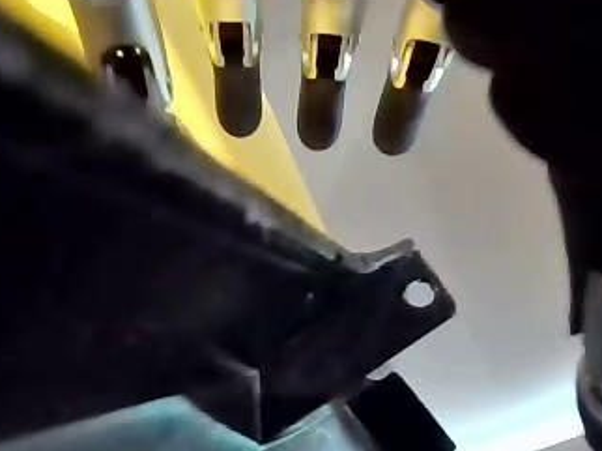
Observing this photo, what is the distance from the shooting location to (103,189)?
0.221ft

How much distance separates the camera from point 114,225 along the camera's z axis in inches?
2.89

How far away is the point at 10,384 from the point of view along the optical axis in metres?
0.063

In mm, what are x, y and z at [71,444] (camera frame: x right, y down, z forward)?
(-29, 28, 70)

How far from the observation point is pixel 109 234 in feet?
0.243

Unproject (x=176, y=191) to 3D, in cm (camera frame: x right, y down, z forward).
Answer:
(-1.8, -0.5, 8.4)

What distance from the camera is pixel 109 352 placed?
0.079 meters

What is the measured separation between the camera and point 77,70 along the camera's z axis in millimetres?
70

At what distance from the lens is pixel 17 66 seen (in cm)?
5.3

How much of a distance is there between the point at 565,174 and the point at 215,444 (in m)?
0.071

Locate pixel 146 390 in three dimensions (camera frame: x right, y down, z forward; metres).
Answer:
(-0.024, 0.026, 0.088)

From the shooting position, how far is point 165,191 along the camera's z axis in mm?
80

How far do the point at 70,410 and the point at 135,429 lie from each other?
0.013m

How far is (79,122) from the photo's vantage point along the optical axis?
5.9 centimetres
